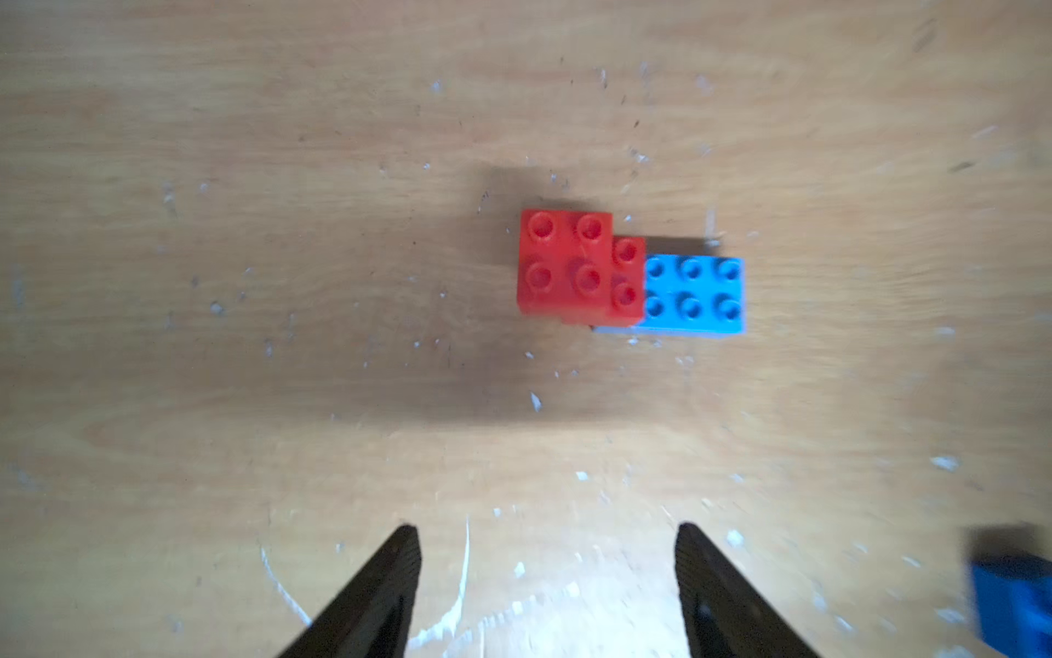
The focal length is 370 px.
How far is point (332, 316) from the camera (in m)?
0.181
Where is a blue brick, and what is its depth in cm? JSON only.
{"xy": [696, 286], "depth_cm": 16.3}
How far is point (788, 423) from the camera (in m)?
0.174
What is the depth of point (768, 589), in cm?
16.7
